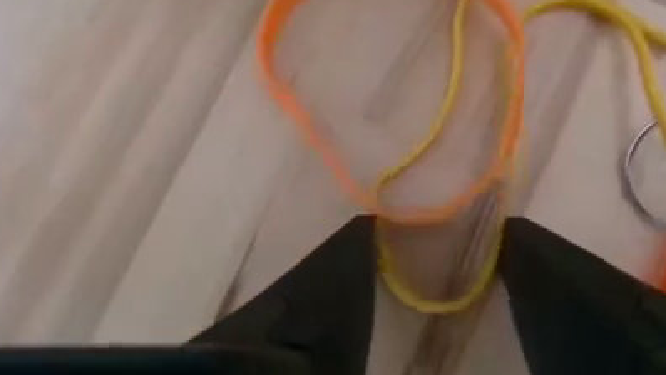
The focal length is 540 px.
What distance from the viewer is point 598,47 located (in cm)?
9.7

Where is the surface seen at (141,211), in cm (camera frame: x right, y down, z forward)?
(-3.5, 0.4, 10.6)

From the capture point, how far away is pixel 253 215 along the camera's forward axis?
10.3cm

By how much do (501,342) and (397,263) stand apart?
0.023 metres

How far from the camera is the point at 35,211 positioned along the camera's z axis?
10.8 centimetres

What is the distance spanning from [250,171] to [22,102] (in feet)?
0.154

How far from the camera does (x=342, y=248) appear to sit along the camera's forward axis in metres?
0.089

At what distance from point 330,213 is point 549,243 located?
39 millimetres

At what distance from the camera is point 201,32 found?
107 millimetres

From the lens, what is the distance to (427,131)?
100mm

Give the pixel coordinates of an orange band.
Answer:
(390, 81)

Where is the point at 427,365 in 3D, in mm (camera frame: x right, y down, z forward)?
(17, 31, 96)

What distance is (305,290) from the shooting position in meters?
0.075

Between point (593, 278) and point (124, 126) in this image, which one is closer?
point (593, 278)

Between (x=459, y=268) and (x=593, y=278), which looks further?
(x=459, y=268)

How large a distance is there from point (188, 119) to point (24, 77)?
0.112 ft

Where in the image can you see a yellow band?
(650, 84)

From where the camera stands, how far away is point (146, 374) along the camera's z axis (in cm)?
3.7
